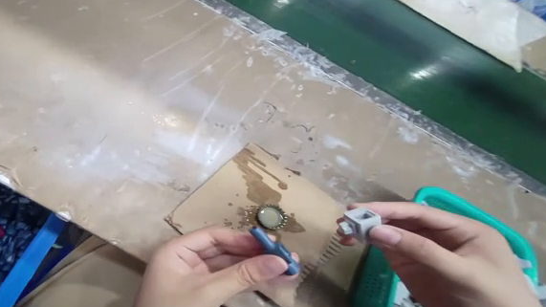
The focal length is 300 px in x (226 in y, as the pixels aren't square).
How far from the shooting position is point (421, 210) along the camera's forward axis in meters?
0.245

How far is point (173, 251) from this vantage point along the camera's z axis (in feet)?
0.677

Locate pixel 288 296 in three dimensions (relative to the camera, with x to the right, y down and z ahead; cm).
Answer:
(0.9, 16.3, 28.8)

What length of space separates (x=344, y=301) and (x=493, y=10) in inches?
41.00

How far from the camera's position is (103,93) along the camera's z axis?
0.278 m

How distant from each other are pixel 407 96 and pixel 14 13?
564mm

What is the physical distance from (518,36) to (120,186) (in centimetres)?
110.0

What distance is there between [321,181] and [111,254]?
0.257 m

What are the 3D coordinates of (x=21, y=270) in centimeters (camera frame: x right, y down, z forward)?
(-25.3, 16.1, 25.6)

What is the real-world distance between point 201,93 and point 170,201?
17.1 centimetres

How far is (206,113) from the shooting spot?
338 mm

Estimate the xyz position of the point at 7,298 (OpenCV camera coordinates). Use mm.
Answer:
(-255, 192, 243)

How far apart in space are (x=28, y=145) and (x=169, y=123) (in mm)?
140

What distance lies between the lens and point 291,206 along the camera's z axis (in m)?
0.341

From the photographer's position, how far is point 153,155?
0.282 meters

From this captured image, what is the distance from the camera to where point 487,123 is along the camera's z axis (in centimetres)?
64.4

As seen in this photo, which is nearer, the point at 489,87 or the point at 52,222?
the point at 52,222

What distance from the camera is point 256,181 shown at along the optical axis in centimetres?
33.1

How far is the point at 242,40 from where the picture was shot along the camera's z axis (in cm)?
42.0
